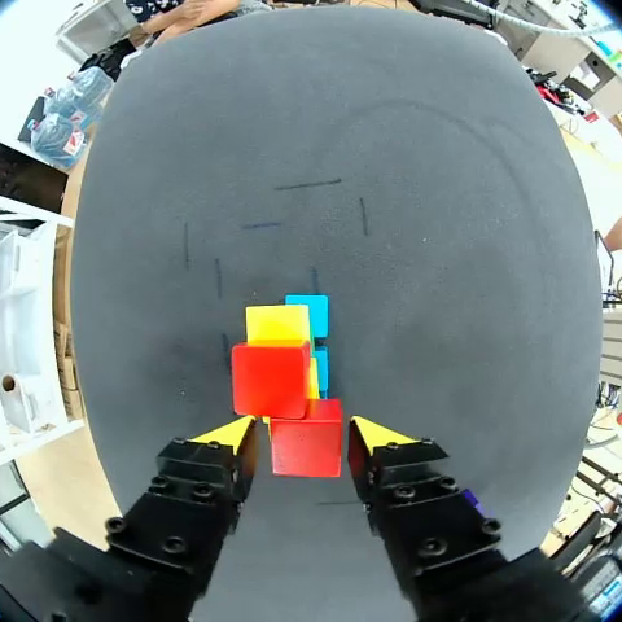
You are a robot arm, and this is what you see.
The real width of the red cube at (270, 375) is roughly 3.1 cm.
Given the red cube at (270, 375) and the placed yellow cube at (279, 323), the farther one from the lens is the placed yellow cube.
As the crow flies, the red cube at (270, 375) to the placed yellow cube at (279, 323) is 3.7 cm.
